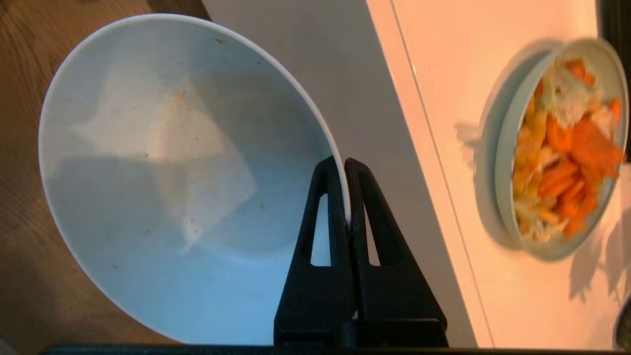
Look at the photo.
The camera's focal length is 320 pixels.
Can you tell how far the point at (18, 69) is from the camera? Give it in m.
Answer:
0.427
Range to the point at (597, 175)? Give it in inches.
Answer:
10.3
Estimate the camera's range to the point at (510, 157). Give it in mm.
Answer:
229
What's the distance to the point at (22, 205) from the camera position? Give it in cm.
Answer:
44.4
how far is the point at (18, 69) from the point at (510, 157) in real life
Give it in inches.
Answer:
23.5
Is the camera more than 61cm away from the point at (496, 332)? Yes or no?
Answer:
No
